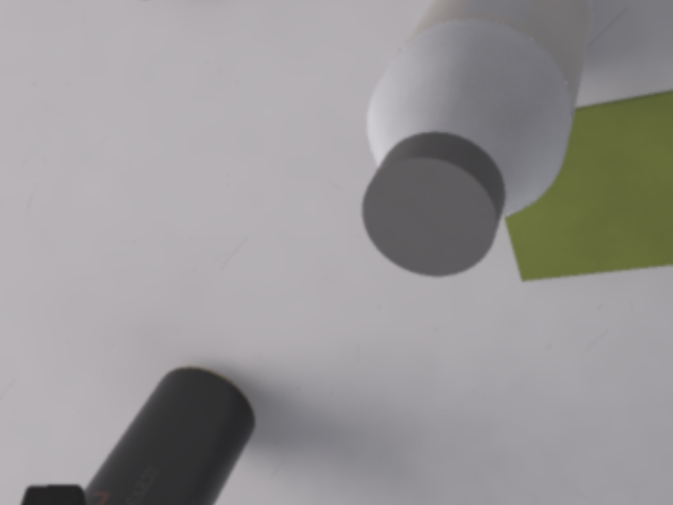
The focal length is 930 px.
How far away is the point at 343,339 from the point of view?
1.374 feet

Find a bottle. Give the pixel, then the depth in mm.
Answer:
(477, 104), 213 mm

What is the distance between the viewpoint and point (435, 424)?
430mm

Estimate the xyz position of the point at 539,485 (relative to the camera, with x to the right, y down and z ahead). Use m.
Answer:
(0.093, 0.107, 0.431)

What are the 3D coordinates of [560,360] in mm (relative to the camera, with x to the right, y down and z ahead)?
(93, 45, 390)

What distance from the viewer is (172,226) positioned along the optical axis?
413mm

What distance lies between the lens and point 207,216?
0.405 metres

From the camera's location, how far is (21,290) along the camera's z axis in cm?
46.5

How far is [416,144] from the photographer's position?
202 millimetres

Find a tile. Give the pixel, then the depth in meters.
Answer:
[613, 195], 0.339 meters

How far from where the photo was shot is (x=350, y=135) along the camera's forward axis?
14.25 inches

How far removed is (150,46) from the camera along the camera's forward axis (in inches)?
14.45
